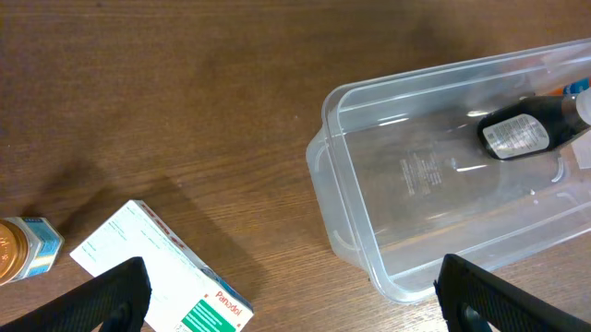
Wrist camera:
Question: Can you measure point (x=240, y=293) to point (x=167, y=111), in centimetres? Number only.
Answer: 16.3

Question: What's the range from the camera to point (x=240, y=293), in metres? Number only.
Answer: 0.240

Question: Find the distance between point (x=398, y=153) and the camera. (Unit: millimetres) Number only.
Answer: 294

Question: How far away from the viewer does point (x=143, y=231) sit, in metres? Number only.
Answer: 0.206

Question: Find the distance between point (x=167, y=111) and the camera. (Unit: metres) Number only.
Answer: 0.254

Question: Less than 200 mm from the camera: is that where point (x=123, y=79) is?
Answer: Nope.

